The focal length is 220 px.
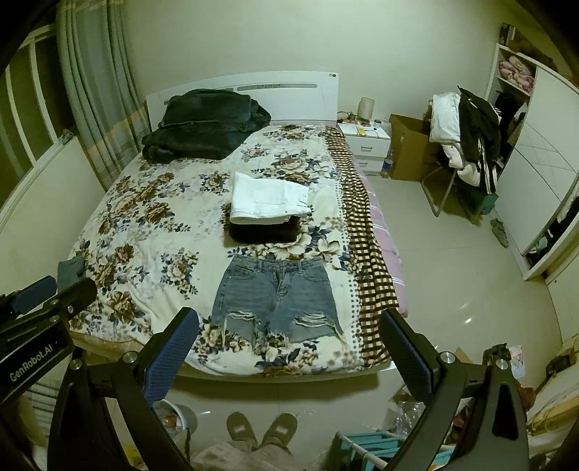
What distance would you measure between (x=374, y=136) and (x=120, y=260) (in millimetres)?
2087

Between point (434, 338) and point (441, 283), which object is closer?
point (434, 338)

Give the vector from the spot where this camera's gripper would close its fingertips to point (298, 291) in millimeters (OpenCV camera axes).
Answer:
(37, 130, 660)

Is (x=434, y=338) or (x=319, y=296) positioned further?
(x=434, y=338)

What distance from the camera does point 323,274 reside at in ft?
2.70

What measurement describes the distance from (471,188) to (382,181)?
1.02m

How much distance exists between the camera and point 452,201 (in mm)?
1846

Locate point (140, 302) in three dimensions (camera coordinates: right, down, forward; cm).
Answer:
(-59.8, 23.5, 74.2)

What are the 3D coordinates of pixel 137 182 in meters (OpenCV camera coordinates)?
(-1.039, -0.435, 1.243)

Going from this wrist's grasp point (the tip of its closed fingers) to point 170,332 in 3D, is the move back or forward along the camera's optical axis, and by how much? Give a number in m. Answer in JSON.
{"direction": "back", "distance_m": 0.033}

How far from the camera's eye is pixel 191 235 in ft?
3.14

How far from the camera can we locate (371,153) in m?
1.83

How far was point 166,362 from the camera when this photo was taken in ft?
0.28

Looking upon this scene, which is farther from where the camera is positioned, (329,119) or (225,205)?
(329,119)

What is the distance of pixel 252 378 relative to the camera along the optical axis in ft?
2.27

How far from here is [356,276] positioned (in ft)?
2.69

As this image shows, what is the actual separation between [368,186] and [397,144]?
3.492 ft

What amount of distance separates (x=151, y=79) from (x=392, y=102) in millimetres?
2423

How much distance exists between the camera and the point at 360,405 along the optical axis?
0.88 meters

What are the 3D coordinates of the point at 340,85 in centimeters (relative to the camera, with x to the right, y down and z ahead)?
(49.2, -147.4, 163.2)

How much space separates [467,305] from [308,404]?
126.2 cm

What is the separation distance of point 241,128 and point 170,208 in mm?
869

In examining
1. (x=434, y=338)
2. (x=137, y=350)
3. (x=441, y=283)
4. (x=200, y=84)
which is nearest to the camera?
(x=137, y=350)

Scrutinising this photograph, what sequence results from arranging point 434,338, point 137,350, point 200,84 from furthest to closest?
point 200,84 > point 434,338 > point 137,350

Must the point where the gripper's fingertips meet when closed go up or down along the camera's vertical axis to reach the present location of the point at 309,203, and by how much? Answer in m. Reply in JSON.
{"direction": "up", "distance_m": 0.239}

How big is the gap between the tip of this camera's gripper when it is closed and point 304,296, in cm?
66.8

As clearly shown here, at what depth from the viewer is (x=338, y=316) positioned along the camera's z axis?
73.8 centimetres
